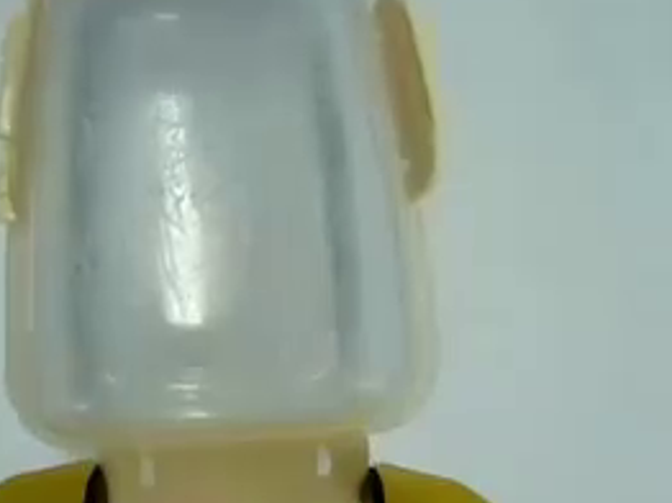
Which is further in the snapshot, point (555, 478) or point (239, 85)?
point (555, 478)

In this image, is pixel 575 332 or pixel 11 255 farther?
pixel 575 332

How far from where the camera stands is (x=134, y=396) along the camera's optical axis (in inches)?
6.51

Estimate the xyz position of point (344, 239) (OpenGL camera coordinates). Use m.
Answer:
(0.003, 0.004, -0.194)

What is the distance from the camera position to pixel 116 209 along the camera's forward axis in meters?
0.18

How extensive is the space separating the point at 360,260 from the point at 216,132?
7.0 centimetres

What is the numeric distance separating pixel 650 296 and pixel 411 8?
0.20m

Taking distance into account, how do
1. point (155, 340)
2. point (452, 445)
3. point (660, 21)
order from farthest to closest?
point (660, 21) → point (452, 445) → point (155, 340)

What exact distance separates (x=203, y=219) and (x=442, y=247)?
10.3 centimetres

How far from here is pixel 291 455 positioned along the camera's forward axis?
11.3 cm

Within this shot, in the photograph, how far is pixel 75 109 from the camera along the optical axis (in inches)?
7.03

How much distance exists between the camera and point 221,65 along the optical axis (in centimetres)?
19.6

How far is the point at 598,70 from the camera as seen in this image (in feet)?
0.92

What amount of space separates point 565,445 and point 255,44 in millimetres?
224

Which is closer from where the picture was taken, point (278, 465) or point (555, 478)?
point (278, 465)

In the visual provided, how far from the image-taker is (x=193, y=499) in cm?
10.8

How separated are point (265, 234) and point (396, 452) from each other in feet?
0.33

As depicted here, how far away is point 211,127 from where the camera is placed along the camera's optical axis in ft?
0.62

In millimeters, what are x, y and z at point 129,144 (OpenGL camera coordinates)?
(-74, 38, -181)

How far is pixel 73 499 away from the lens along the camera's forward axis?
8.5cm

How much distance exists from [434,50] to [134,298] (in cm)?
18.1

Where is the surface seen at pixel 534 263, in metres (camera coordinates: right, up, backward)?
(0.093, -0.006, -0.240)

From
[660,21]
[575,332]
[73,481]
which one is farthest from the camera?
[660,21]
